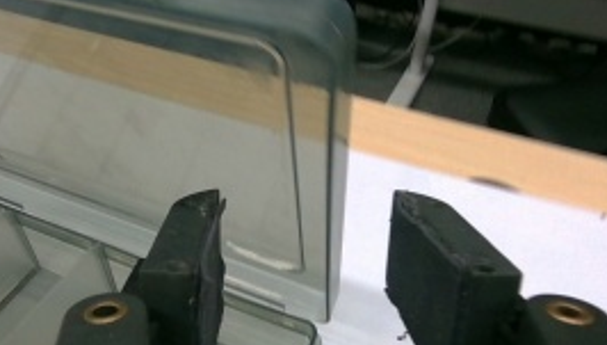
1. Tell me the distance from the viewpoint to the surface at (55, 199).
The surface at (55, 199) sits about 21.2 centimetres away.
2. Tell me the distance from the viewpoint to the surface at (459, 39).
It's 191.6 centimetres away.
3. Report the point-to-point distance between the surface at (596, 163) and the surface at (55, 199).
It's about 35.7 centimetres.
4. What's the depth to the surface at (37, 174)?
It's roughly 20.6 centimetres from the lens.
5. Which is the far one, the surface at (596, 163) or the surface at (108, 158)?
The surface at (596, 163), by depth.
6. The surface at (532, 286) or the surface at (53, 44), which one's closer?
It's the surface at (53, 44).
